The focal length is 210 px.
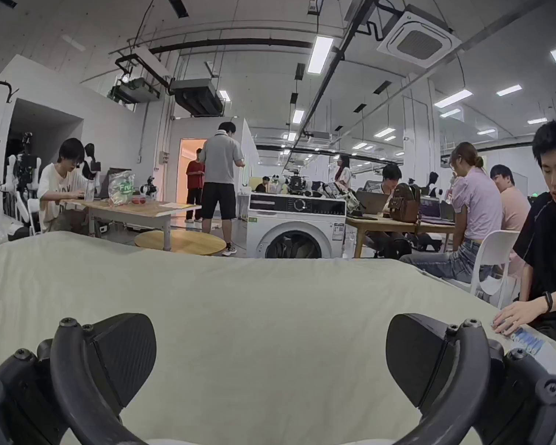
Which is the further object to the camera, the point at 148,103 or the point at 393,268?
the point at 148,103

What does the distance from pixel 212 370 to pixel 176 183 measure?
6.468 m

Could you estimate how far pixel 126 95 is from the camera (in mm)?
3892

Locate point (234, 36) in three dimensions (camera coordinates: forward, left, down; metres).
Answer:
(3.755, 1.054, -4.629)

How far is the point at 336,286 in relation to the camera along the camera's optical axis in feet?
2.119

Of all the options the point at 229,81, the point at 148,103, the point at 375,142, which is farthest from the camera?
the point at 375,142

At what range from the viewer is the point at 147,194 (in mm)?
3112

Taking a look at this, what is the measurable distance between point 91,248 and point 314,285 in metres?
0.948

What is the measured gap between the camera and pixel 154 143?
4.937 m

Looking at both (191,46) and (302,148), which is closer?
(191,46)

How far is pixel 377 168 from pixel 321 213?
307.46 inches

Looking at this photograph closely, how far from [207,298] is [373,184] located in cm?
229.7

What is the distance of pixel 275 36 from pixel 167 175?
16.093 feet

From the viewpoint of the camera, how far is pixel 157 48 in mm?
2733

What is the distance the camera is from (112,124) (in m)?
3.756

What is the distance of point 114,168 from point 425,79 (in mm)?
9475

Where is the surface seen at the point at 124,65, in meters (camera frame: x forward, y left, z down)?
(3.046, 3.620, -3.703)

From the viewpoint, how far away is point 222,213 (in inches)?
100.78

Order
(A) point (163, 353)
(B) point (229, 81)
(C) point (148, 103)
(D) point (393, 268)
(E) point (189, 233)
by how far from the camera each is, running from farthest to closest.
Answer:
(B) point (229, 81) > (C) point (148, 103) > (E) point (189, 233) > (D) point (393, 268) > (A) point (163, 353)

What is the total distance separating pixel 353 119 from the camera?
25.784 ft

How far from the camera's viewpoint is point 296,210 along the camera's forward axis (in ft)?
3.874

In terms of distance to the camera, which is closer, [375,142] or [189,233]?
[189,233]

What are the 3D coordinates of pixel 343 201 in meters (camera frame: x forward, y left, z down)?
(1.206, -0.394, -0.123)
